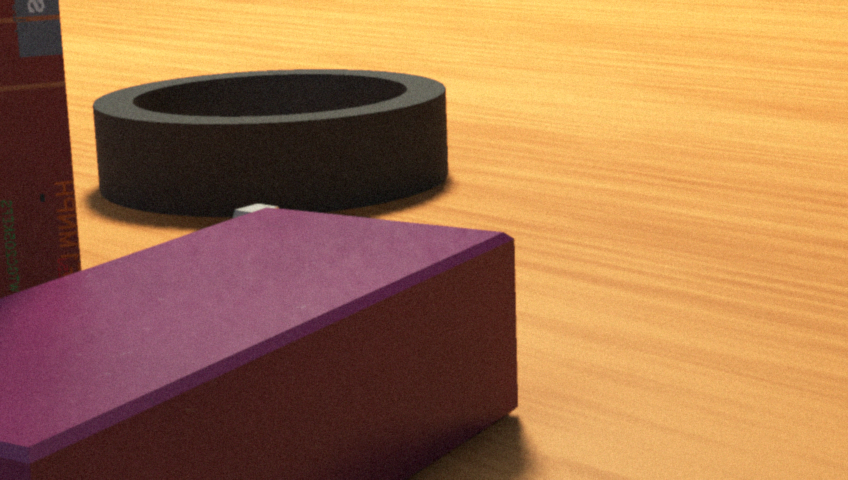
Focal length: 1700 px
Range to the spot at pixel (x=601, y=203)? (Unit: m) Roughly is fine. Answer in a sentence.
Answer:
In camera coordinates, the spot at pixel (x=601, y=203) has a depth of 0.43m.
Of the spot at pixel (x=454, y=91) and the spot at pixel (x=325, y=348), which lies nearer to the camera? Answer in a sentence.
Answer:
From the camera's viewpoint, the closer of the spot at pixel (x=454, y=91) and the spot at pixel (x=325, y=348) is the spot at pixel (x=325, y=348).
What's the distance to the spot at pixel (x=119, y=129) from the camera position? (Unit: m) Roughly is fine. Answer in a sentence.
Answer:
Measured from the camera, the spot at pixel (x=119, y=129) is 0.44m away.
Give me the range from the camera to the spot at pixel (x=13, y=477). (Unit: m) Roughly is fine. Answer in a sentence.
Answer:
The depth at the spot at pixel (x=13, y=477) is 0.18m.
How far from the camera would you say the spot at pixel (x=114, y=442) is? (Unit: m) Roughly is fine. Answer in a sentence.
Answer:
The range from the camera to the spot at pixel (x=114, y=442) is 0.19m.
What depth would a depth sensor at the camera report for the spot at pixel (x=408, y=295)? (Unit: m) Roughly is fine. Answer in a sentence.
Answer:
The depth at the spot at pixel (x=408, y=295) is 0.25m.
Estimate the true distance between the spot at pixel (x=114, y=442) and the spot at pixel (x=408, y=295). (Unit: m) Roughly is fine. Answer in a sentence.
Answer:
The distance separating the spot at pixel (x=114, y=442) and the spot at pixel (x=408, y=295) is roughly 0.06m.
